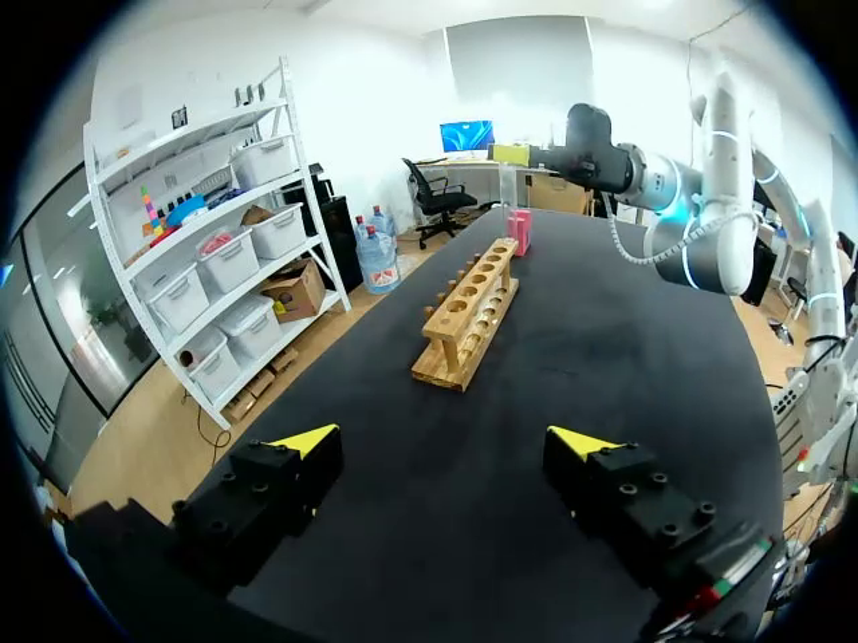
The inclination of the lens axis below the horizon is 37°.
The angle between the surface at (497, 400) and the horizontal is 0°.
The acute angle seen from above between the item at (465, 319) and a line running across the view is 61°.
